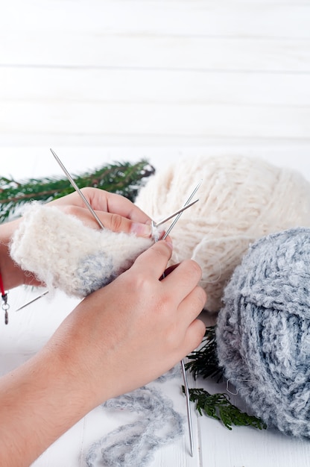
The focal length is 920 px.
[INFO] the white knitted cuff seen at 71,251 depth value: 689 millimeters
